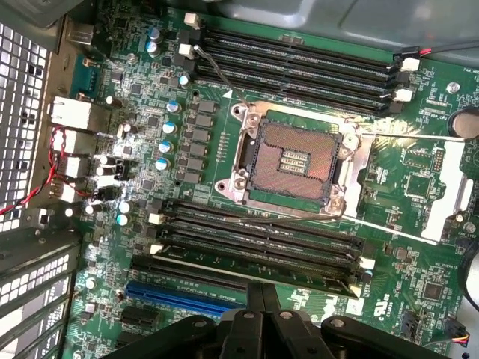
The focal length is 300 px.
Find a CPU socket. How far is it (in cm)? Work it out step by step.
Pixel: (283, 160)
Endpoints: (236, 151), (357, 173)
Apparent size = √((357 - 236)² + (173 - 151)²) = 123 px
Real size ≈ 8.5 cm
Depth = focal length × real size / apparent size = 300 × 8.5 / 123 = 20.7 cm
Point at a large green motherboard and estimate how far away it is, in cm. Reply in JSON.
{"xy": [413, 280], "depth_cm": 21.5}
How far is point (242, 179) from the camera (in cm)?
20.8
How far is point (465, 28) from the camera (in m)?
0.167
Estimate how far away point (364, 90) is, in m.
0.205
